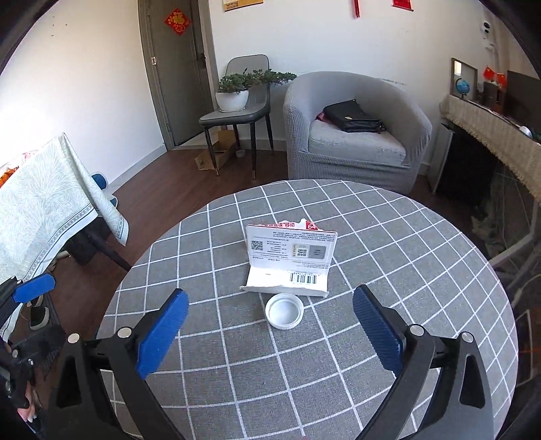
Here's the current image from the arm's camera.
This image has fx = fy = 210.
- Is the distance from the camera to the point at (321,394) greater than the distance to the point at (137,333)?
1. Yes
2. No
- 1
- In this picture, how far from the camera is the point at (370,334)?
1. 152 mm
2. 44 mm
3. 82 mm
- 3
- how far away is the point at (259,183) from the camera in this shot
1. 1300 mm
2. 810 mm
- 1
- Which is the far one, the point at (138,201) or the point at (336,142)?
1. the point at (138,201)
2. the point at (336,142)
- 1
